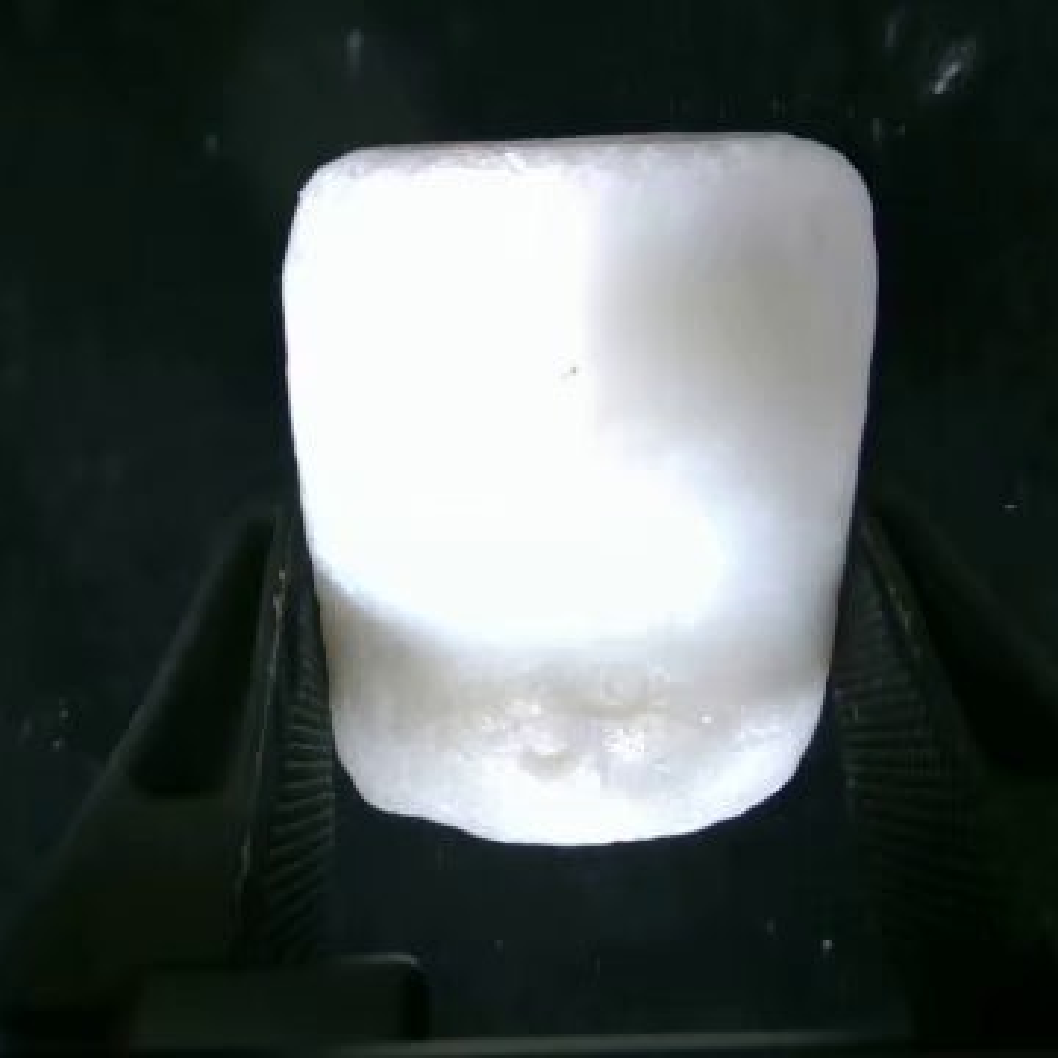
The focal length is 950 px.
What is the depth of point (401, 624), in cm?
10.7
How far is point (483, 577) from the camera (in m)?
0.10
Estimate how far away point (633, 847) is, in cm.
17.0
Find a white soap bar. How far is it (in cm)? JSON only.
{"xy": [580, 307], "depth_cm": 9.2}
